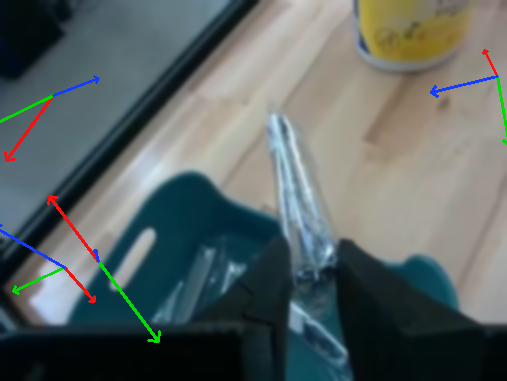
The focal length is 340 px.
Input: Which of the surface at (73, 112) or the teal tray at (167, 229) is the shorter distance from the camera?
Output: The teal tray at (167, 229).
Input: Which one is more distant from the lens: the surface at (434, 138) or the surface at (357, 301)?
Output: The surface at (434, 138).
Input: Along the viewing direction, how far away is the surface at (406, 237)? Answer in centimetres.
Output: 25.3 centimetres.
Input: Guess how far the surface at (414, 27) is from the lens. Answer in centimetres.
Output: 27.8 centimetres.
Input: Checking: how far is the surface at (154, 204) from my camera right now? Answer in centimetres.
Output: 24.9 centimetres.
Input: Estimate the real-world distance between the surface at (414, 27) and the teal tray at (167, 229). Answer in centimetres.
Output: 26.0 centimetres.
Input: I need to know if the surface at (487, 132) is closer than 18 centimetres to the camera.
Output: No.
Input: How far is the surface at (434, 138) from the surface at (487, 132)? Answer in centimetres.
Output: 4.1 centimetres.
